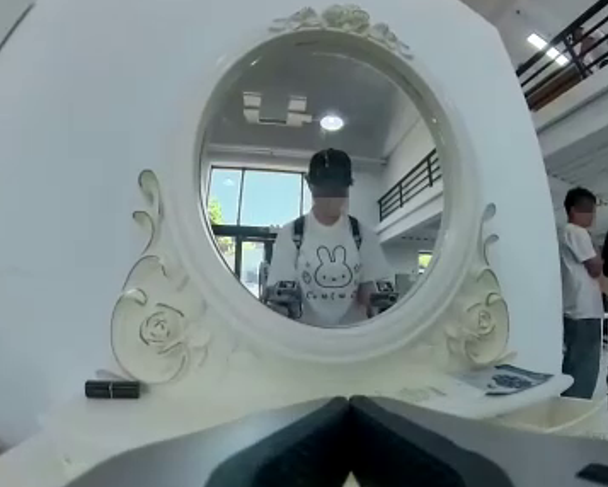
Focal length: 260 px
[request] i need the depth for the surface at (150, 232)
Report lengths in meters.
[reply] Depth: 0.348 meters.
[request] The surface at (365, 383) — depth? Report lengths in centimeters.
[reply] Somewhere near 33.7 centimeters.
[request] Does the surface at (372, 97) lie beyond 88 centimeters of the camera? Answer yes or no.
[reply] No.
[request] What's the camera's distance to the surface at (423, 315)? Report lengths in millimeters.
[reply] It's about 354 millimeters away.
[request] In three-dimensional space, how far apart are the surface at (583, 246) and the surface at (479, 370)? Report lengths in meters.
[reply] roughly 1.748 meters
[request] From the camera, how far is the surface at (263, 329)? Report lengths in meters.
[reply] The camera is 0.332 meters from the surface at (263, 329).
